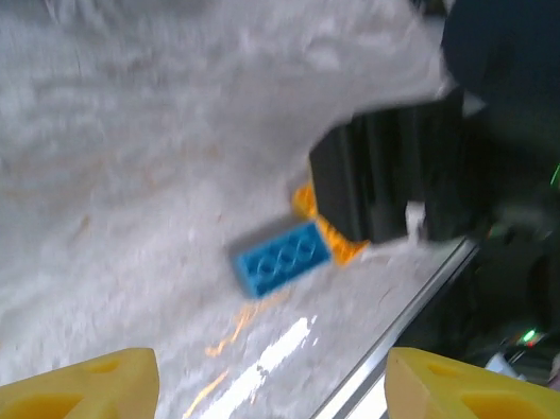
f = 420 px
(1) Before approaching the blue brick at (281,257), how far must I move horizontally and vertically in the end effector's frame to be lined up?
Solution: 0.3 in to the right and 3.0 in down
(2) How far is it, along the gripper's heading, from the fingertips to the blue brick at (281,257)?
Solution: 6.9 in
